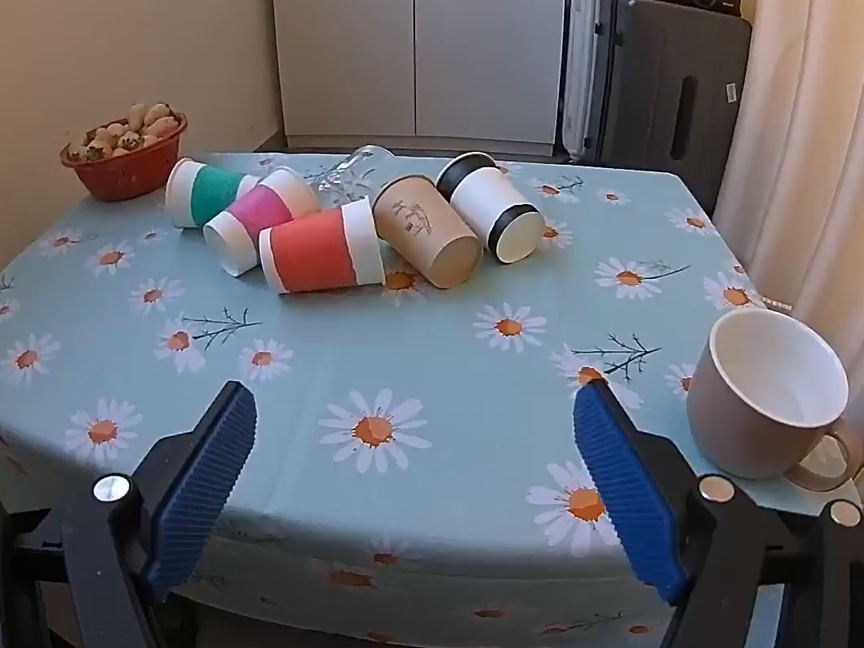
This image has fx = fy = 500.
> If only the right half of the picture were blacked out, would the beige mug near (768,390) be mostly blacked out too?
yes
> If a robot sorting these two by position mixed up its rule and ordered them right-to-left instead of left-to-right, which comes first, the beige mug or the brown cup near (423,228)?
the beige mug
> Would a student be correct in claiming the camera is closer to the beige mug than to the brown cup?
yes
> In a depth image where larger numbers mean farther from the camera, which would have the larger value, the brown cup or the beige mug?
the brown cup
